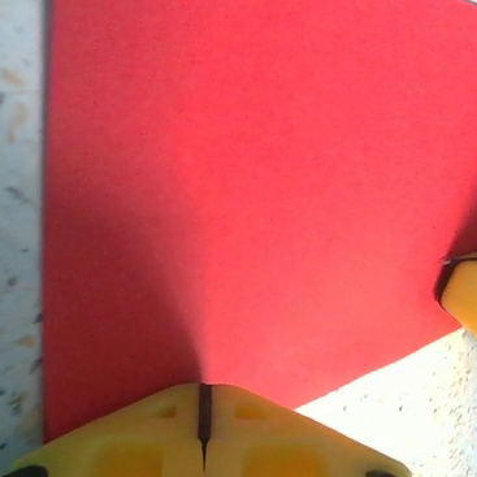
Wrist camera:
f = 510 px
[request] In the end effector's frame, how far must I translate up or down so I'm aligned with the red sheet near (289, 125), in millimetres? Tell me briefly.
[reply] You'd move 48 millimetres up.
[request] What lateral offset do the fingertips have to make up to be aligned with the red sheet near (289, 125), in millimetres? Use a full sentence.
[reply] Centering the tool tip on the red sheet near (289, 125) calls for a sideways translation of 15 millimetres right.
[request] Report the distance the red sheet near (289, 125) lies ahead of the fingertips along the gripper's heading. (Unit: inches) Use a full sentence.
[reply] The approach depth from the fingertips to the red sheet near (289, 125) is about 0.9 inches.
